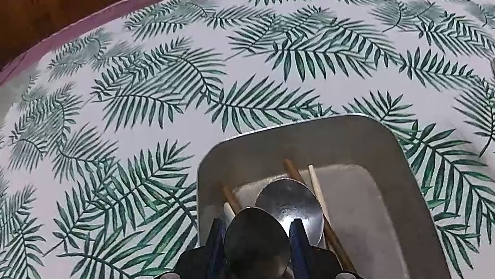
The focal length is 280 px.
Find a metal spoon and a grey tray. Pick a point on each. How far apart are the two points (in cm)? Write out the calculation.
Metal spoon: pixel (285, 198), depth ≈ 16.6 cm
Grey tray: pixel (380, 216), depth ≈ 17.9 cm
Difference in the image plane ≈ 7.2 cm
Depth difference = 17.9 - 16.6 = 1.3 cm
Straight-line distance = √(difference in the image plane² + depth difference²) = √(7.2² + 1.3²) = 7.3 cm
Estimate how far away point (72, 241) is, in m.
0.206
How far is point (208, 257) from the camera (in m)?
0.095
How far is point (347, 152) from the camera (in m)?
0.194
